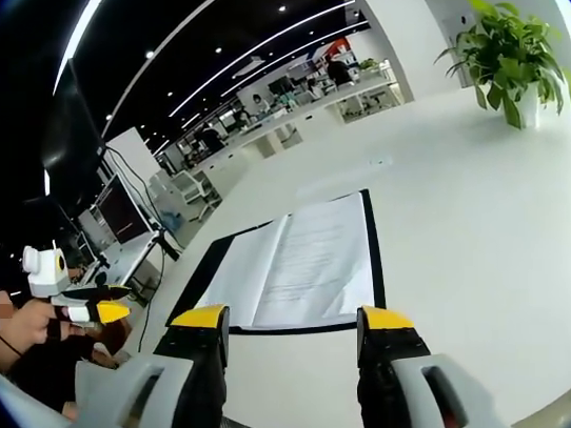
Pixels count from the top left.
[request] Is the separation between the spot at 223,251 and the camera under 0.92 metres?
Options: No | Yes
[reply] Yes
[request] What depth does the camera see the folder @ 290,258 at?
Options: 1.122 metres | 0.673 metres | 0.242 metres | 0.403 metres
[reply] 0.403 metres
[request] Please compare the spot at 434,160 and the spot at 210,168 and say which is nearer to the camera.
Options: the spot at 434,160 | the spot at 210,168
[reply] the spot at 434,160
[request] So how far away from us is the spot at 381,146 in this picture?
Options: 0.350 metres | 0.619 metres
[reply] 0.619 metres
